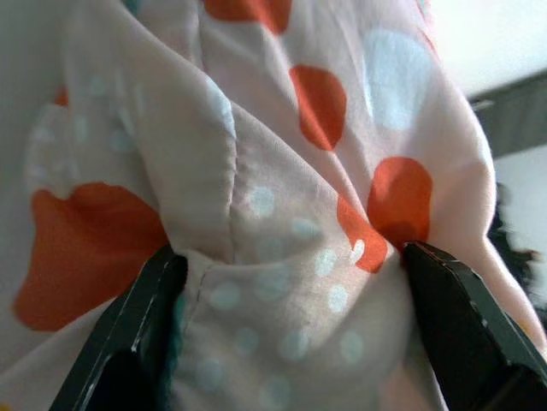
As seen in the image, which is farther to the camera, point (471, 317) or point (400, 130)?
point (400, 130)

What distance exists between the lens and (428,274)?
9.1cm

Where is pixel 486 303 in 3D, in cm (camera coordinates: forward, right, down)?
(7.5, 4.5, 2.1)

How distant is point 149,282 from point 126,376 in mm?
18

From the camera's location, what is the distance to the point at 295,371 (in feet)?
0.264

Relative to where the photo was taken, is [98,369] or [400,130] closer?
[98,369]

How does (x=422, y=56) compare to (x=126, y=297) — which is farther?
(x=422, y=56)

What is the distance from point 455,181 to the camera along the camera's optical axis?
10.5 cm

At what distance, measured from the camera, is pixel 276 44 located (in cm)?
9.4

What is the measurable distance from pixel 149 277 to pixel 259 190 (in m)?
0.032

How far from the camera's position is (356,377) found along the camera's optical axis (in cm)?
7.9

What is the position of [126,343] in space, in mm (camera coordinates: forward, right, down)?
(66, -28, 25)

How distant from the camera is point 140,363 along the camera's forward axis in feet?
0.221

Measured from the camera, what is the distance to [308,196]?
0.087 metres

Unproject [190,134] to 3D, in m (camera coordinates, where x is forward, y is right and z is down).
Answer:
(0.086, -0.021, -0.018)

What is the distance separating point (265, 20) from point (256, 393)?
9.1 centimetres

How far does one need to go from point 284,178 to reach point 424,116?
4.9 cm

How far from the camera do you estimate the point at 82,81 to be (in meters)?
0.097

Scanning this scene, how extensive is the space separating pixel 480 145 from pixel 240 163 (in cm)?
7.3

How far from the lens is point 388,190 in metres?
0.102
